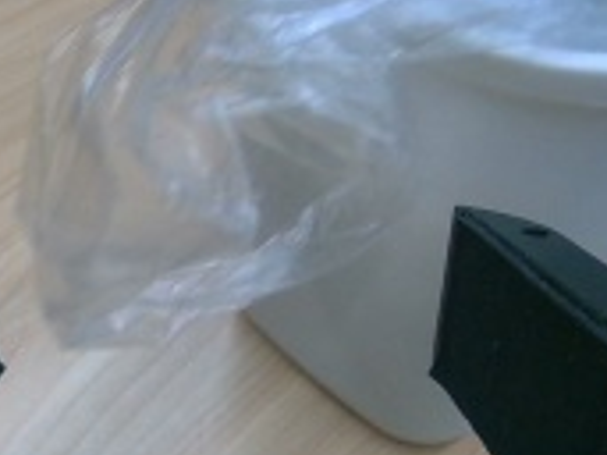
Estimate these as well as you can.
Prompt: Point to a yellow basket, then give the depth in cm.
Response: No yellow basket in view, so I can't say.

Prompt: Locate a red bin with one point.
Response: There isn't a red bin in this view.

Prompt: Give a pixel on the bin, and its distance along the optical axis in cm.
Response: (544, 183), 17.5 cm

